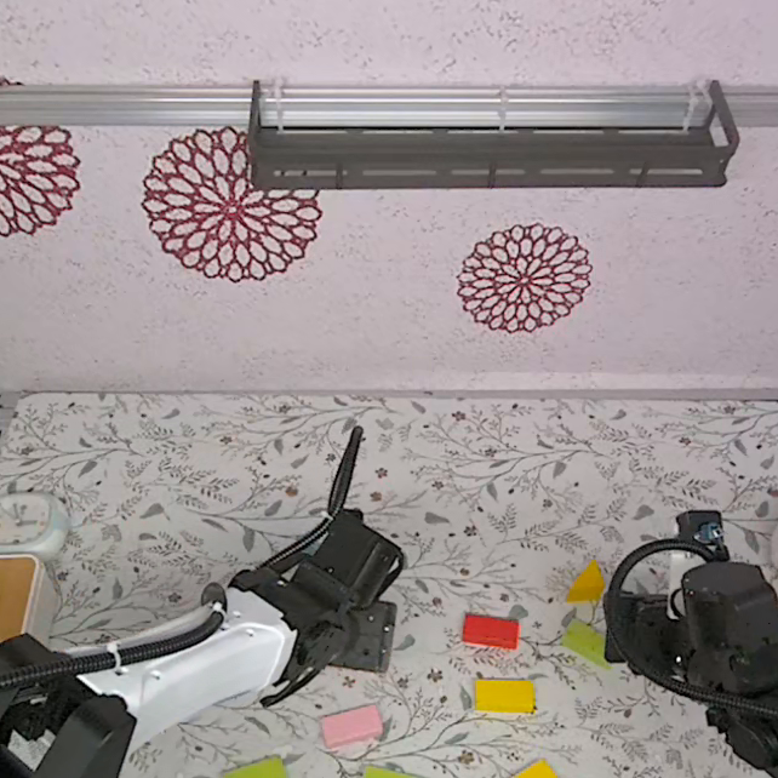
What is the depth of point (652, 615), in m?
0.776
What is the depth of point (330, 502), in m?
0.783
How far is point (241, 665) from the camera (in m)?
0.609
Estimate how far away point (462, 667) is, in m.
0.981
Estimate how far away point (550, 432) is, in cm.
120.8
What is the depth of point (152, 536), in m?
1.092
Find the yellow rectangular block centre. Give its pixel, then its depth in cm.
(490, 694), 96.5 cm
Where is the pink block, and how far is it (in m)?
(350, 725), 0.929 m
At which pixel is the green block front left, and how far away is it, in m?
(269, 776), 0.904 m
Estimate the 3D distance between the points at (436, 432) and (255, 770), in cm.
50.8
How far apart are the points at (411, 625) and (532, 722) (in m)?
0.170
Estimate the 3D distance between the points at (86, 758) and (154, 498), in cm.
69.1
